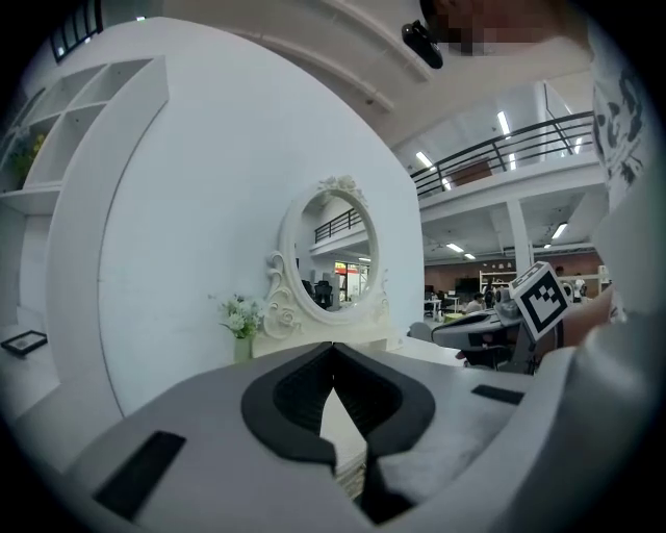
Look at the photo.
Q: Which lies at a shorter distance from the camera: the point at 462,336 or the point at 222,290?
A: point at 462,336
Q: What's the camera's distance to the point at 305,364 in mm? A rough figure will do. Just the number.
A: 78
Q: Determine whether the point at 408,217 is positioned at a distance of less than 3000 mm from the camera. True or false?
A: true
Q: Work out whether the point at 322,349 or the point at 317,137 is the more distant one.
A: point at 317,137
